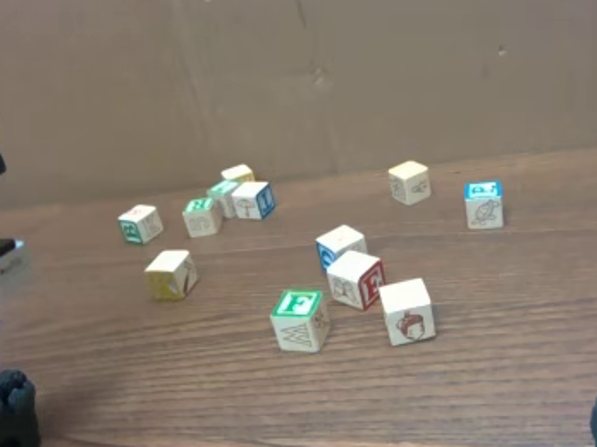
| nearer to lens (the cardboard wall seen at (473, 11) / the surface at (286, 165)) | The cardboard wall seen at (473, 11) |
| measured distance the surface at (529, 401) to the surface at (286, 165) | 42.5 centimetres |
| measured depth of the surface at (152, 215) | 60.3 centimetres |
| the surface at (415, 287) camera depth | 37.6 centimetres |
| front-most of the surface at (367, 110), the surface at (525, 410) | The surface at (525, 410) |
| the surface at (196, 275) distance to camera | 51.5 centimetres |
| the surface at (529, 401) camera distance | 31.1 centimetres |
